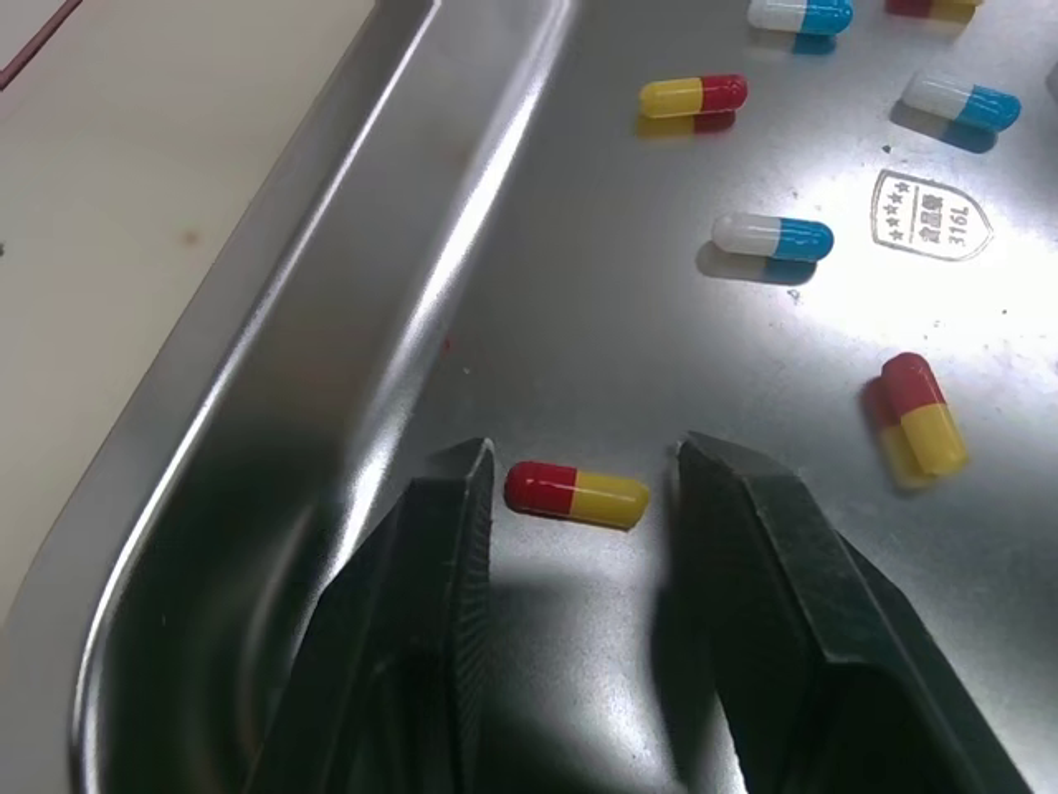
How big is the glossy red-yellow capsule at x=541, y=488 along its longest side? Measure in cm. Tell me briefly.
Maybe 2 cm.
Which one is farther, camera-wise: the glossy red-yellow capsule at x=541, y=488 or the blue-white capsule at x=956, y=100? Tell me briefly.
Farther: the blue-white capsule
